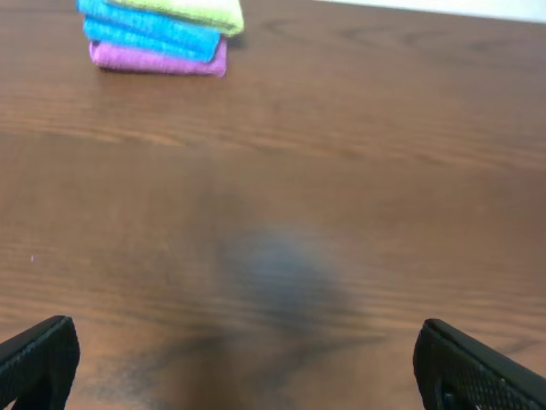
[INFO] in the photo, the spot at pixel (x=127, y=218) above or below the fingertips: above
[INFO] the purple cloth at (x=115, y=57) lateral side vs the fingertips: left
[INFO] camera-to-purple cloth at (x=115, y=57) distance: 15.8 in
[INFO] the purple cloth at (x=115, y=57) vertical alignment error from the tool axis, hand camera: up 1.6 in
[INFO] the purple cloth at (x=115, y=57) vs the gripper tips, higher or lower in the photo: higher
